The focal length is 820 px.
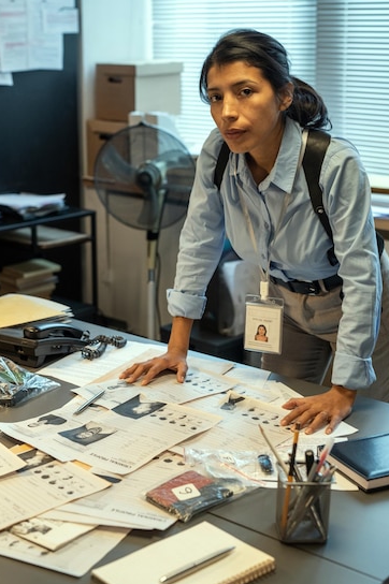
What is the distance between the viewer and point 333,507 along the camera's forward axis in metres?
1.40

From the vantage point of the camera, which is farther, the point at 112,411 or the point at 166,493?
the point at 112,411

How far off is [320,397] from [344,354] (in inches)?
4.1

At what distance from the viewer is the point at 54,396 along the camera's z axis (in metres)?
1.83

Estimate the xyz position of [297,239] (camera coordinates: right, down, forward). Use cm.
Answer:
(24, -12, 189)

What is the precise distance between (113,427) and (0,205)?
1975mm

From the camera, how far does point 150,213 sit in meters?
3.42

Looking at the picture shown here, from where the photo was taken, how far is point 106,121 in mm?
3954

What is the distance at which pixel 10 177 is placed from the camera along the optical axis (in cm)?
374

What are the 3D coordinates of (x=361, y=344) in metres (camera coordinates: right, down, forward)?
(0.35, 0.11, 1.74)

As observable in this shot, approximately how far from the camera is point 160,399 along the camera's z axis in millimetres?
1797

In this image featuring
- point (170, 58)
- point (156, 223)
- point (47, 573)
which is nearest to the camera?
point (47, 573)

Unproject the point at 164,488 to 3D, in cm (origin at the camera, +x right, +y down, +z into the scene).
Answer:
(-5, 34, 141)

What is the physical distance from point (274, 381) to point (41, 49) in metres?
2.43

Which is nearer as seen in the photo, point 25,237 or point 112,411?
point 112,411

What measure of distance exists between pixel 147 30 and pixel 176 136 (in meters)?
0.96

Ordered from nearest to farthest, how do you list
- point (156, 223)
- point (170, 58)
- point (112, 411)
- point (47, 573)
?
point (47, 573) → point (112, 411) → point (156, 223) → point (170, 58)

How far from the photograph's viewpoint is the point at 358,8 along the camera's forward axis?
3.42 metres

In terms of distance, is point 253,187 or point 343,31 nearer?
point 253,187

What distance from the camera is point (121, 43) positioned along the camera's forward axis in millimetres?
4131

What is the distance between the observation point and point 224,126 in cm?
177

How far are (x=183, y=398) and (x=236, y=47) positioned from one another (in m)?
0.77

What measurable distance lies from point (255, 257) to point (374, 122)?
5.75 feet
